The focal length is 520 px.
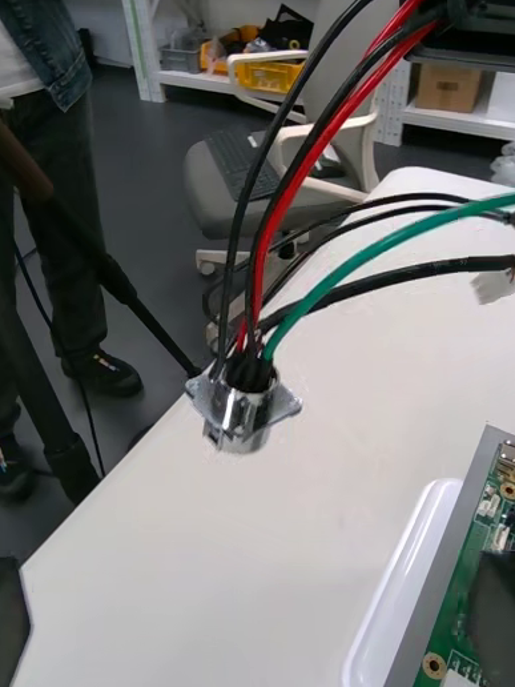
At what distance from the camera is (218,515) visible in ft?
1.43

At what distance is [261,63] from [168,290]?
5.490 ft

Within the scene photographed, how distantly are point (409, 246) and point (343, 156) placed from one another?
0.76 m

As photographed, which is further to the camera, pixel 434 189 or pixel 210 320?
pixel 210 320

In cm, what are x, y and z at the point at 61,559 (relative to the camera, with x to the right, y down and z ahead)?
(-15.6, 17.3, 41.7)

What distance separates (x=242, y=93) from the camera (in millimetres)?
2918

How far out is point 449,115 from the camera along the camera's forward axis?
7.810 feet

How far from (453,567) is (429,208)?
2.043ft

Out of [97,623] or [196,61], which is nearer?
[97,623]

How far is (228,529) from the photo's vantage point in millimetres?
426

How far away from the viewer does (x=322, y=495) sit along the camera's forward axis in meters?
0.44

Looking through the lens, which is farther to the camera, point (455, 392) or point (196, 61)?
point (196, 61)

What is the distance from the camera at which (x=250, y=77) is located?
2.92m

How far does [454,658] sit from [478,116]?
2624mm

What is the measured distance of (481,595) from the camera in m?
0.10

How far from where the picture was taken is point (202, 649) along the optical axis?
36.6 cm

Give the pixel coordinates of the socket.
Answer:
(244, 401)

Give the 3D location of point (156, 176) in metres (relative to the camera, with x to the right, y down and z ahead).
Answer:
(-0.514, -0.851, 2.643)
